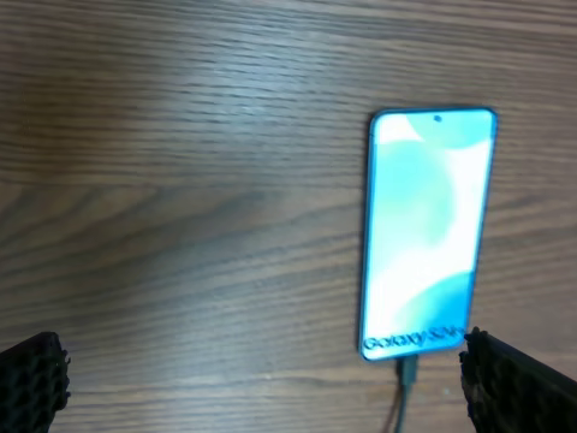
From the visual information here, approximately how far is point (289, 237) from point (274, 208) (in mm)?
20

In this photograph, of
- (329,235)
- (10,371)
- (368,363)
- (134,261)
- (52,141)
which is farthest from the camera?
(368,363)

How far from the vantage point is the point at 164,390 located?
0.233 metres

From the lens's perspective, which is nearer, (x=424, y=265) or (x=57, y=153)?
(x=57, y=153)

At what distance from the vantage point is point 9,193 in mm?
178

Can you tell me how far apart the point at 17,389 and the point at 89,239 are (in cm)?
14.4

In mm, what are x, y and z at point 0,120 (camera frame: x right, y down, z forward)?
(-134, -45, 169)

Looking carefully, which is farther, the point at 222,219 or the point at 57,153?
the point at 222,219

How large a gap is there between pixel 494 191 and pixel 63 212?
25.2cm

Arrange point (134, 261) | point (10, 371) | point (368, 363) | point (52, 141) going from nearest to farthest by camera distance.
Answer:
point (10, 371) < point (52, 141) < point (134, 261) < point (368, 363)

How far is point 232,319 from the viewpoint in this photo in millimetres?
231

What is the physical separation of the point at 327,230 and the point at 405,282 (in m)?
0.061

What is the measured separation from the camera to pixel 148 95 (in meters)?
0.184

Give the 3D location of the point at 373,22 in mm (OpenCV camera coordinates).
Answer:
(43, -100, 204)

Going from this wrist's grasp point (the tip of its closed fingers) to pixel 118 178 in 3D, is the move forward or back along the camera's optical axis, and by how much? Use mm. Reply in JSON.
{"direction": "forward", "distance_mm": 96}

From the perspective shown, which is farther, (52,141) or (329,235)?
(329,235)

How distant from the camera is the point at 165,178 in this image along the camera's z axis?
197 millimetres

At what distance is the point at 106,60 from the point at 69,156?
49 millimetres

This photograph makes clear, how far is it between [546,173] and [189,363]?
0.832 ft

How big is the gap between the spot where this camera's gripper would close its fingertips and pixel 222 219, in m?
0.124

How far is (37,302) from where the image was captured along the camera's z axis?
0.197m

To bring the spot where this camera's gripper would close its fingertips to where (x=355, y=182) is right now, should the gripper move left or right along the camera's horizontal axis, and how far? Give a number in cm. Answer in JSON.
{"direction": "right", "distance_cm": 4.7}

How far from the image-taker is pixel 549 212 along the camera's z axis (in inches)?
10.71

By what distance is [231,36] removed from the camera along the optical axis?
187 millimetres

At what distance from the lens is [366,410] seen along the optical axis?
28.1cm

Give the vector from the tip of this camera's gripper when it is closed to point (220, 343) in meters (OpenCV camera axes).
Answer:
(-0.032, 0.043, 0.139)

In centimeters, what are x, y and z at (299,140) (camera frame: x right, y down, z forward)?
(0.6, -4.1, 21.1)
